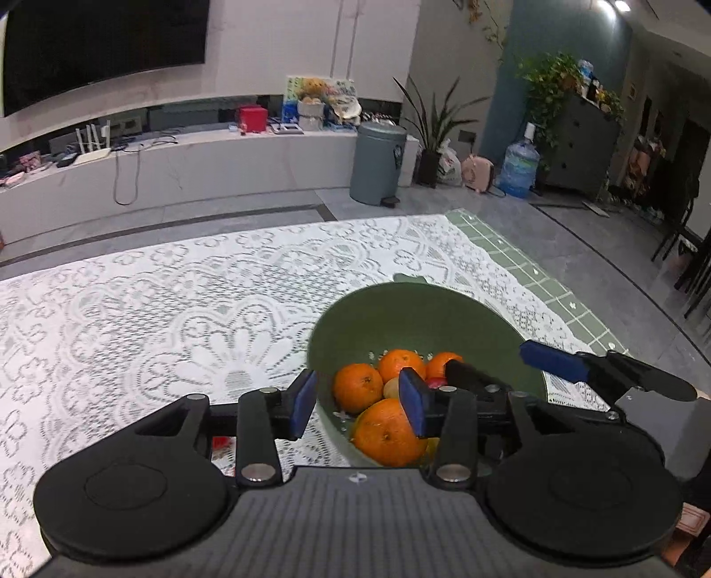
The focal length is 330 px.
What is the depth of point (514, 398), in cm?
9.2
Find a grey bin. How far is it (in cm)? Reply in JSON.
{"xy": [381, 143], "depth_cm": 146.3}
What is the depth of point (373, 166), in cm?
154.7
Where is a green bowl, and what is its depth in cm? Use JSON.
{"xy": [416, 315], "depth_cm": 33.1}
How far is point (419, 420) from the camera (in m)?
0.105
